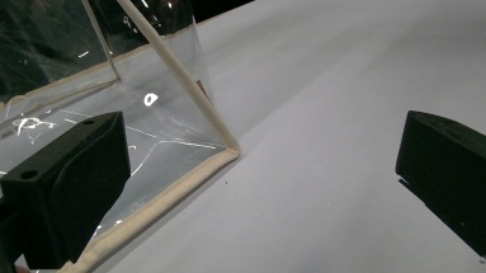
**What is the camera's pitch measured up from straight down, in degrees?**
53

